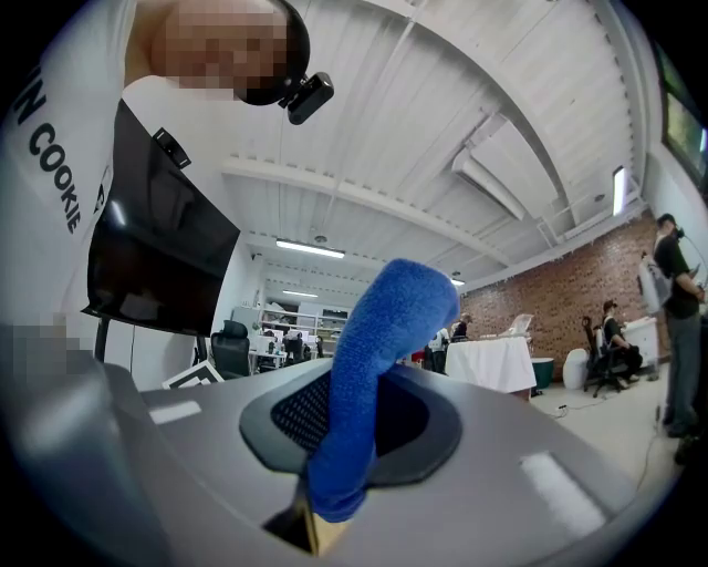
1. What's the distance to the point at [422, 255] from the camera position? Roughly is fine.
3.3 meters
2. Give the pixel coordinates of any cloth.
[381, 331]
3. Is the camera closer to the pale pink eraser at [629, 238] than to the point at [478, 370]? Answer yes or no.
I'd need a view that shows the pale pink eraser, and this one doesn't.
